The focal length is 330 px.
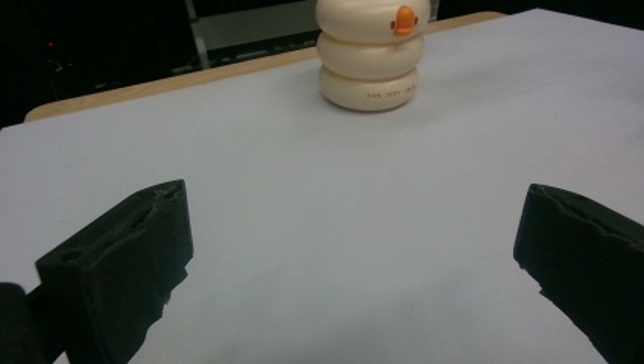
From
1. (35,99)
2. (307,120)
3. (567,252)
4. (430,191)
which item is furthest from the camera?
(35,99)

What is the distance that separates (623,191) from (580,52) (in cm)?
29.1

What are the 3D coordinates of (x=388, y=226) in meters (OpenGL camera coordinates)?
(0.042, -0.028, -0.212)

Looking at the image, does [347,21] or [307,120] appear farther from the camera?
[307,120]

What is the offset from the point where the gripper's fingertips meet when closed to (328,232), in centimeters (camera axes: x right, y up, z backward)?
(-0.5, -2.4, -9.6)

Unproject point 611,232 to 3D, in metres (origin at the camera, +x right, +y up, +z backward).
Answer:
(0.058, -0.010, -0.065)

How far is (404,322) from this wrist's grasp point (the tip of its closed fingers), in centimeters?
8.6

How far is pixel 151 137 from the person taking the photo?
0.30 m

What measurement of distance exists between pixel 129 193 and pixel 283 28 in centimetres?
160.4

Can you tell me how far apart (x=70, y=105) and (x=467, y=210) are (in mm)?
453

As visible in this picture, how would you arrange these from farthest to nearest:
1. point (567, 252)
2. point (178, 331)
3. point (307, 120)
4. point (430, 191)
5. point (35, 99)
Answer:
point (35, 99)
point (307, 120)
point (430, 191)
point (178, 331)
point (567, 252)

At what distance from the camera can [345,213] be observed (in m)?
0.22

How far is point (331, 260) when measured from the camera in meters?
0.19

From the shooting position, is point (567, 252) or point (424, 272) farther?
point (424, 272)

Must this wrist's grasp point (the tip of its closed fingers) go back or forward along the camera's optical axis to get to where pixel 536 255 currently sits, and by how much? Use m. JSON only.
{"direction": "back", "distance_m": 0.032}

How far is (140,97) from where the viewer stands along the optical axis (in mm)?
367

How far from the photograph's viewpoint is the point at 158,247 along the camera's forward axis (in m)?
0.07

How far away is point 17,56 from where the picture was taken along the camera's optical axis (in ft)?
3.62

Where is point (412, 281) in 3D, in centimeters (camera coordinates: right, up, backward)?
(5.0, -5.4, -18.1)

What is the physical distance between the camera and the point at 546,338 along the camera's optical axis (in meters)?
0.15

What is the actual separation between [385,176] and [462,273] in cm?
9.2

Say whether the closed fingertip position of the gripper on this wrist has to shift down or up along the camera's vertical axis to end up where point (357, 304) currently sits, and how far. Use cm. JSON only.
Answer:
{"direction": "down", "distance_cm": 5.6}

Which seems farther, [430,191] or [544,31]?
[544,31]

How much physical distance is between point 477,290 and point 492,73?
0.30m

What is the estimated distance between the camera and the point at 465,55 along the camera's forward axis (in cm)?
42.9

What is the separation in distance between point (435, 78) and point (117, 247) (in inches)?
15.12

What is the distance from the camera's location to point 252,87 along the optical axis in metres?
0.38
